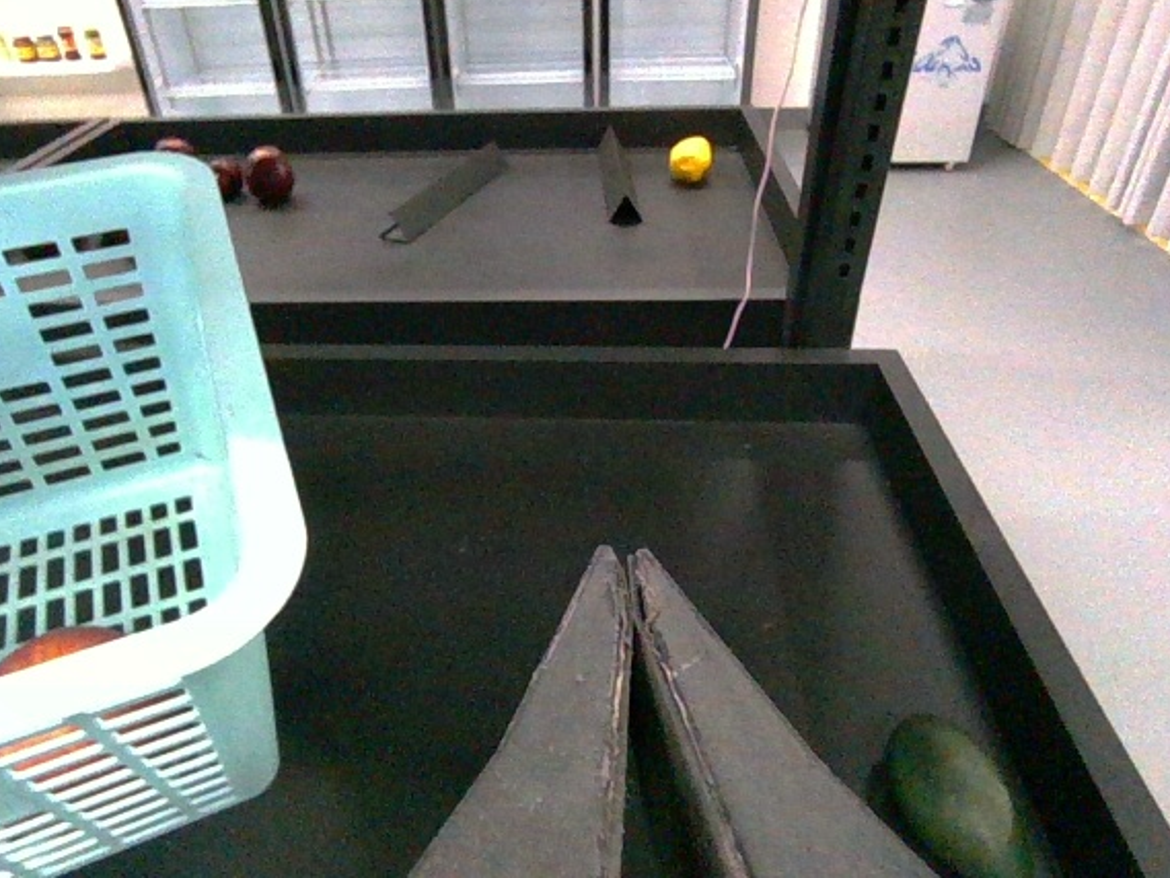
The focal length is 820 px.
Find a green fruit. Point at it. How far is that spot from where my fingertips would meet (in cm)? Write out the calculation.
Where the fingertips would meet: at (620, 578), depth: about 10.0 cm
Green fruit: at (951, 794), depth: about 44.3 cm
Forward = object depth - fingertip depth = 44.3 - 10.0 = 34.3 cm
Right of the fingertips: about 20.8 cm
Down from the fingertips: about 19.6 cm
Total distance = sqrt(forward^2 + right^2 + down^2) = sqrt(34.3^2 + 20.8^2 + 19.6^2) = 44.6 cm
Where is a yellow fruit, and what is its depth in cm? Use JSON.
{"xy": [689, 157], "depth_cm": 129.1}
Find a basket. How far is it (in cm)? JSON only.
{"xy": [95, 467], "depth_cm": 47.4}
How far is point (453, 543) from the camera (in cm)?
67.3
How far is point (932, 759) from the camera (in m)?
0.46
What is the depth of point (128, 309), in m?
0.42
